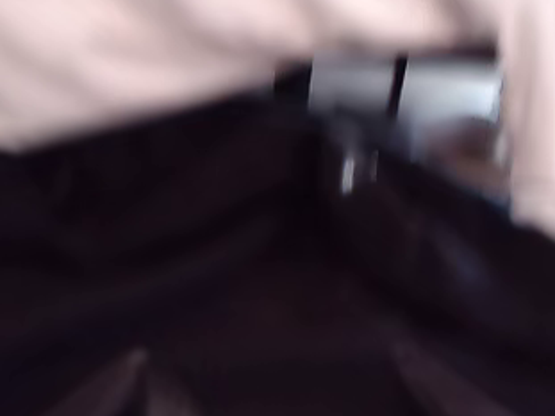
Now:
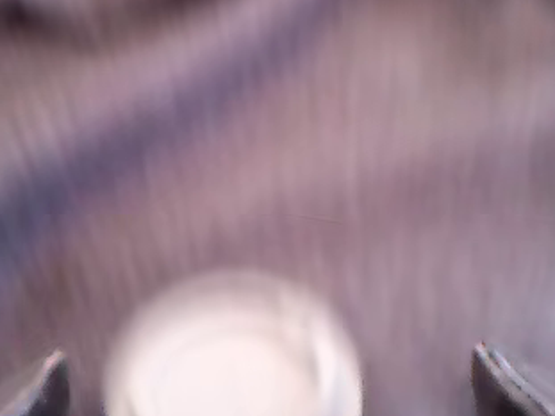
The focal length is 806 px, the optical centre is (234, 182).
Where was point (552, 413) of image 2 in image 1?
on the gripper
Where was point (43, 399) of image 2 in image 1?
on the gripper
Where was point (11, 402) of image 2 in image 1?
on the gripper
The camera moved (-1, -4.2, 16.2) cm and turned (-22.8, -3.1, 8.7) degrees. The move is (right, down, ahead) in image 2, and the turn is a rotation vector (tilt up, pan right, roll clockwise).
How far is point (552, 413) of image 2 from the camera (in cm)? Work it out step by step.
In image 1: it moves with the camera, so can't triangulate
Estimated depth ~ 10.3 cm
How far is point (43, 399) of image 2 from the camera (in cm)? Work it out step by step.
In image 1: it moves with the camera, so can't triangulate
Estimated depth ~ 11.8 cm
